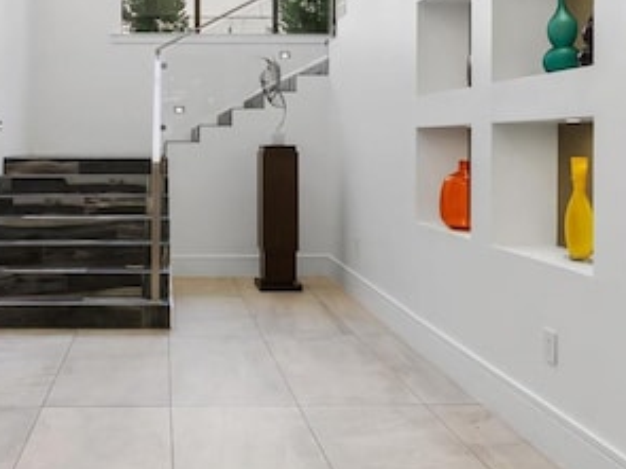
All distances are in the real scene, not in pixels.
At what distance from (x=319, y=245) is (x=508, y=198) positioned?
3851mm

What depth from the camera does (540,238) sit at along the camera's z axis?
12.4 feet

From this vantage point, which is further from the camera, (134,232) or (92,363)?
(134,232)

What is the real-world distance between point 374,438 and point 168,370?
4.25 feet

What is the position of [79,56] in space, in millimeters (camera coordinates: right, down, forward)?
(-2377, -1820, 7426)

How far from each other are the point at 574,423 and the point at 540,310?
0.45 meters

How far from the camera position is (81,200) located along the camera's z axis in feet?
19.8

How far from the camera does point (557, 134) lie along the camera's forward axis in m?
3.79

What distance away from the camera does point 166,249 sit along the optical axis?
5.68 metres

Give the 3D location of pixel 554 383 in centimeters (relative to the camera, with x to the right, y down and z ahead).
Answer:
(91, 56, 325)

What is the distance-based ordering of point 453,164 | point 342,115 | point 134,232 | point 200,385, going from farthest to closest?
point 342,115
point 134,232
point 453,164
point 200,385

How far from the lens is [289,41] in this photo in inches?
294

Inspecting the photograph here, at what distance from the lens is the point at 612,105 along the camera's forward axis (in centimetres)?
280

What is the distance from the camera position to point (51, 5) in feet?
24.1

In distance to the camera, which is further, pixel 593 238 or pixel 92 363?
pixel 92 363

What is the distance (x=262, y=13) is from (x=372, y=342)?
394cm

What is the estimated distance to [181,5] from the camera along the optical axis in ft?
26.5

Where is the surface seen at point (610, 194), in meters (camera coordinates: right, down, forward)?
(0.99, -0.15, 2.84)

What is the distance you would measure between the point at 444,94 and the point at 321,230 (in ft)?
10.9

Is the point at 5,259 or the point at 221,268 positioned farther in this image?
the point at 221,268

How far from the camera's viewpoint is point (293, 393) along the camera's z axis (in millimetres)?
3884

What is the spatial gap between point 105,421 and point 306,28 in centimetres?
520

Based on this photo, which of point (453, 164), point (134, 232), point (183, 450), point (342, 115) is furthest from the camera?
point (342, 115)
